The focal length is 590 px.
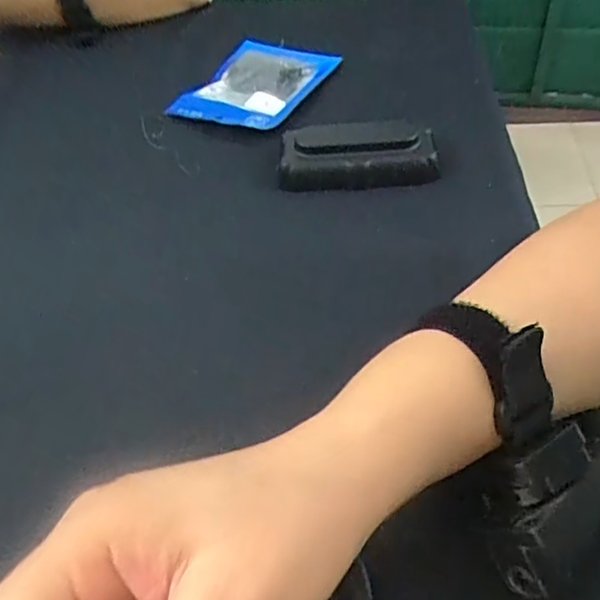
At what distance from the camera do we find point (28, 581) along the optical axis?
15.1 centimetres

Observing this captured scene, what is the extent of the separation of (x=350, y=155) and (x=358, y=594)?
10.87 inches

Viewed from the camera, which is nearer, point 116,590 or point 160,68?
point 116,590

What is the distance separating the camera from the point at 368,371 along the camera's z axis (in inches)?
8.89

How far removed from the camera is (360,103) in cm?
81.0

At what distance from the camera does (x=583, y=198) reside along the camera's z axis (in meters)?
1.738

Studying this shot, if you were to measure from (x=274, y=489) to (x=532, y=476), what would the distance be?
0.327 feet

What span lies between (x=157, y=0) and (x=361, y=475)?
641 millimetres

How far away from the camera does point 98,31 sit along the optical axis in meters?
0.590

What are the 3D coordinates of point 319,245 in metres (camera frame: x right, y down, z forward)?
(0.014, -0.040, 0.434)

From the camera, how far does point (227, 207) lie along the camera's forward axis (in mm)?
426

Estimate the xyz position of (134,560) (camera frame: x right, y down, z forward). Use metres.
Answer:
(-0.044, 0.069, 0.157)

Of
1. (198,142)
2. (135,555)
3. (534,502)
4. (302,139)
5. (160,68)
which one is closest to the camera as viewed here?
(135,555)

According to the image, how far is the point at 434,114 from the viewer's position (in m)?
0.797

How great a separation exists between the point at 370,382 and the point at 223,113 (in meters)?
0.326

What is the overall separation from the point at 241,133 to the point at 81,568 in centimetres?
35.6

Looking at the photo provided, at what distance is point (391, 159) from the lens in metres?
0.403

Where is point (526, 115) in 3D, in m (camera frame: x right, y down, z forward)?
(0.741, -0.604, 1.940)

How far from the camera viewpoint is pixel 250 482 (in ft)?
0.548

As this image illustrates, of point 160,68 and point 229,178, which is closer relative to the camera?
point 229,178

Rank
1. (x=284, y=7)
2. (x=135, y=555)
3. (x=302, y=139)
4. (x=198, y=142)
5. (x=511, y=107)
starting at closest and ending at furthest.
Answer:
(x=135, y=555), (x=302, y=139), (x=198, y=142), (x=284, y=7), (x=511, y=107)

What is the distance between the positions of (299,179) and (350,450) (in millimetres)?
264

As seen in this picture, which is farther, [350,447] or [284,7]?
[284,7]
